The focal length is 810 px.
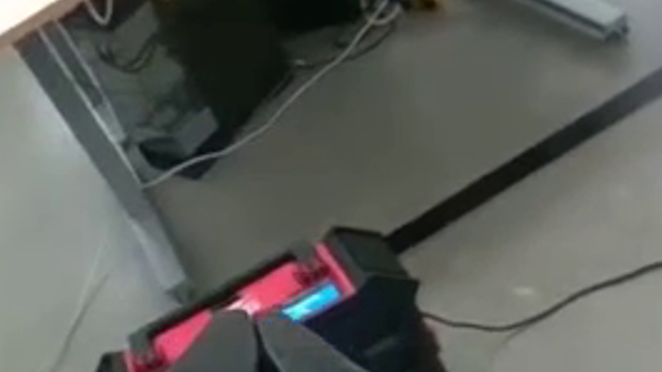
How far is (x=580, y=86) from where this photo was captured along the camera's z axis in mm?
1990

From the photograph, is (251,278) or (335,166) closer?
(251,278)

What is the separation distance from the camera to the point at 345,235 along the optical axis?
4.266 ft

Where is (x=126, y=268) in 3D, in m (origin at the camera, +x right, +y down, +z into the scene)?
(-0.532, 0.214, 2.044)

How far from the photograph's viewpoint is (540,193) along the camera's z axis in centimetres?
178.9

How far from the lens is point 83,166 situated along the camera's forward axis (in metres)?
2.482

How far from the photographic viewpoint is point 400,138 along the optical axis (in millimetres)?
2059

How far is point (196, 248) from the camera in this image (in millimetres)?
1997

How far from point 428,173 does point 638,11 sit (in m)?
0.665

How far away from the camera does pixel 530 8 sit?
2.269 m

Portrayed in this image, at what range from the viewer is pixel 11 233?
234.5 cm

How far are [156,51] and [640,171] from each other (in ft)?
3.804

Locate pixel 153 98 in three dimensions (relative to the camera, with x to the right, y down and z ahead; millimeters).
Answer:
(-494, -243, 2210)

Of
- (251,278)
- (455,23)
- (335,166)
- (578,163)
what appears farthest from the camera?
(455,23)

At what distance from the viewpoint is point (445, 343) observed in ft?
5.191

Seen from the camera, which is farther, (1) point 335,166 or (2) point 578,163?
(1) point 335,166

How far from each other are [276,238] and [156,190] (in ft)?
1.558

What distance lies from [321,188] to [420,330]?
30.66 inches

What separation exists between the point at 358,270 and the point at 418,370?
209 mm

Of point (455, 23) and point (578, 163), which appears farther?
point (455, 23)

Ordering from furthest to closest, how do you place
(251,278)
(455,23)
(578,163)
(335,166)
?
(455,23), (335,166), (578,163), (251,278)

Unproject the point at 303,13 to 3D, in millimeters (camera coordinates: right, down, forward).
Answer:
(-92, -523, 2500)

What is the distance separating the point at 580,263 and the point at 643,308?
0.145 meters
